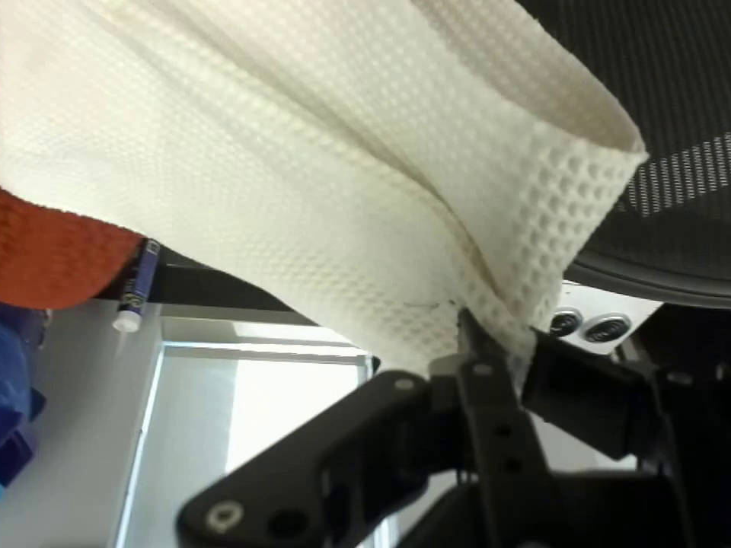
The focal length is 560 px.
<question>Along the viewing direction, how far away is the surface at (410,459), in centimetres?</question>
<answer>12.1 centimetres</answer>
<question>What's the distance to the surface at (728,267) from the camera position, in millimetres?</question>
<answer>420 millimetres</answer>
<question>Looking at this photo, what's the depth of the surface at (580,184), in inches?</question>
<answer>5.7 inches</answer>
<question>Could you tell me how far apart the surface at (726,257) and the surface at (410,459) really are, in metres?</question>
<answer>0.409 metres</answer>
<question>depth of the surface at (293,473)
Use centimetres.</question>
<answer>9.3 centimetres</answer>
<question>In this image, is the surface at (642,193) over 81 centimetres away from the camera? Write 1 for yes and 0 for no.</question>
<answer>0</answer>
